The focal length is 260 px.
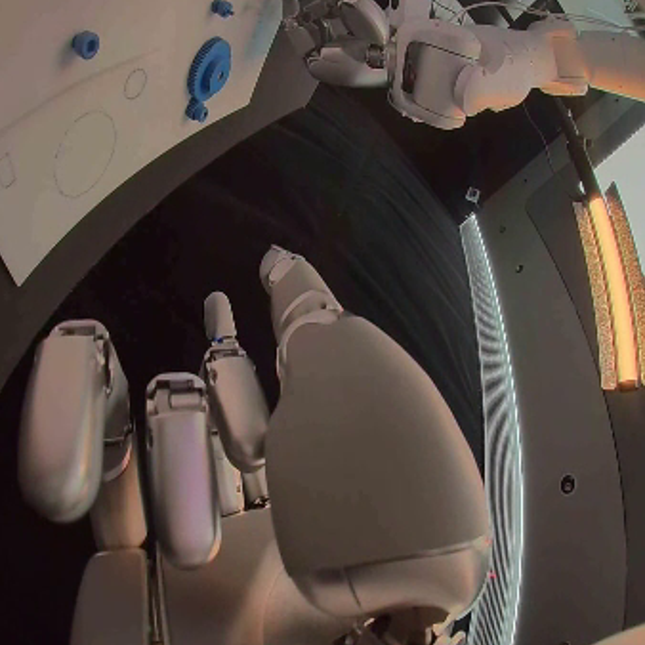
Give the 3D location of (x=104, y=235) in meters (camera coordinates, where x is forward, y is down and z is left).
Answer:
(0.220, -0.088, 0.244)

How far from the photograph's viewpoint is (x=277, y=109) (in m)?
0.538

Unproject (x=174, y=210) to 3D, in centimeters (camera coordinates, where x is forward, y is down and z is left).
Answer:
(32.8, -13.9, 21.4)

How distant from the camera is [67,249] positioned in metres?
0.166

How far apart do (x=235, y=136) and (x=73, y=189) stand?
346 mm

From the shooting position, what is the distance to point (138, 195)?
0.251 metres

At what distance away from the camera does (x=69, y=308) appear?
0.649 ft

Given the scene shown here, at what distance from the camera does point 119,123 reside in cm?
15.2

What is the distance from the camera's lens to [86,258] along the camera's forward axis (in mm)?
205

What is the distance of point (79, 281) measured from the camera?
209 mm

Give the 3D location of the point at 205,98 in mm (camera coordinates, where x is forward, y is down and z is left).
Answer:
(229, -205, 121)

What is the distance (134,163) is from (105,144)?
0.055 m

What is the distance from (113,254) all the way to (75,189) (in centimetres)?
12.1

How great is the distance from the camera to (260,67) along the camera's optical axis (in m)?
0.321

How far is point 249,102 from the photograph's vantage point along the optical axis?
37.1 cm
